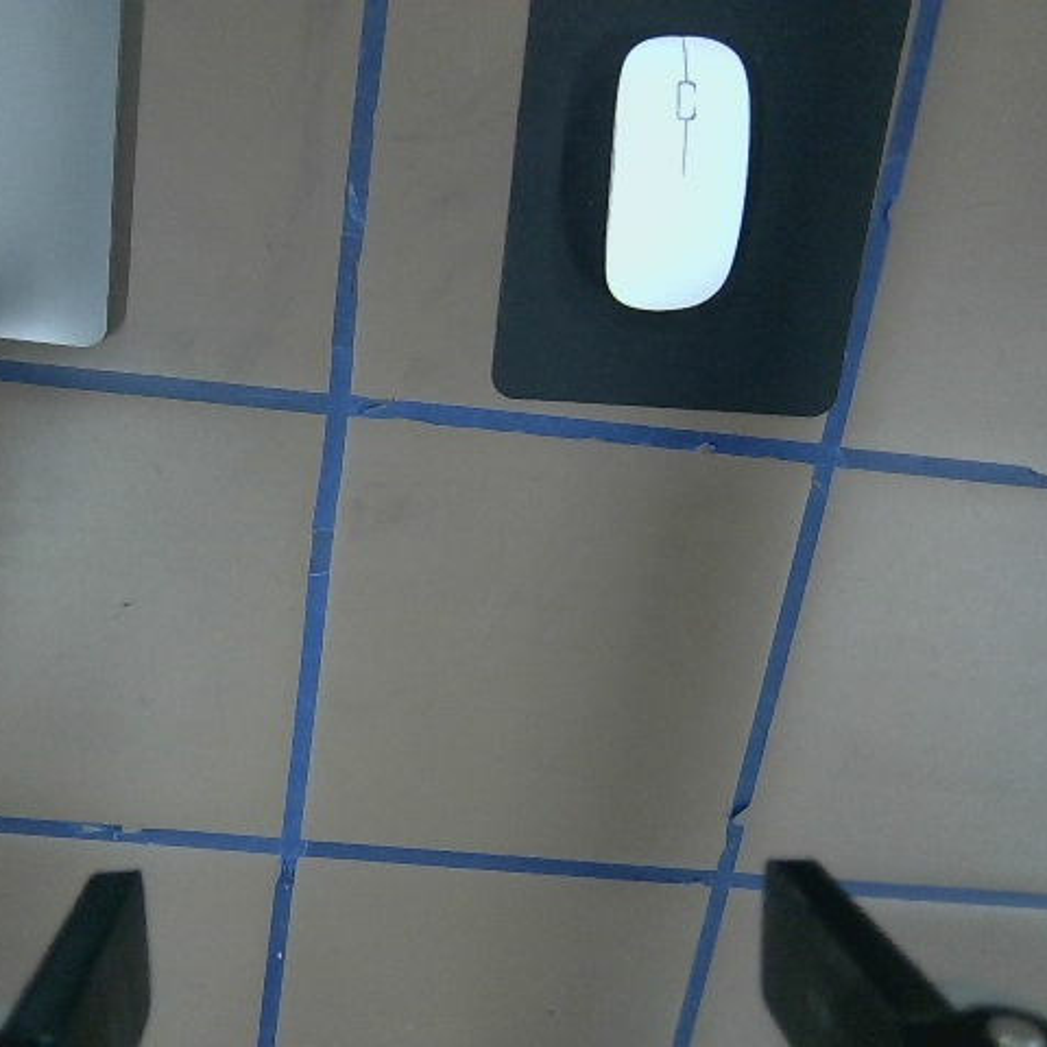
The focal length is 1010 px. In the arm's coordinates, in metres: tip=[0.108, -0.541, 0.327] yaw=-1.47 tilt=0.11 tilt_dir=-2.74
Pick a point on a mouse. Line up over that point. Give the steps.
Mouse: at (681, 142)
Where the gripper would land: (375, 493)
Error right in the picture: about 0.130 m
Error up in the picture: about 0.153 m
Picture right, in the arm's axes = (cos(yaw), sin(yaw)) = (cos(-1.47), sin(-1.47)) = (0.101, -0.995)
Picture up, in the arm's axes = (-sin(yaw), cos(yaw)) = (0.995, 0.101)
Move = error right * picture right + error up * picture up = 0.130 * (0.101, -0.995) + 0.153 * (0.995, 0.101) = (0.165, -0.114) m
Goal = tip + move = (0.108, -0.541) + (0.165, -0.114) = (0.273, -0.655) m
Distance to move = sqrt(0.165^2 + (-0.114)^2) = 0.201 m
Lined up before the move (within 0.02 m)? 0.201 >= 0.02, so no
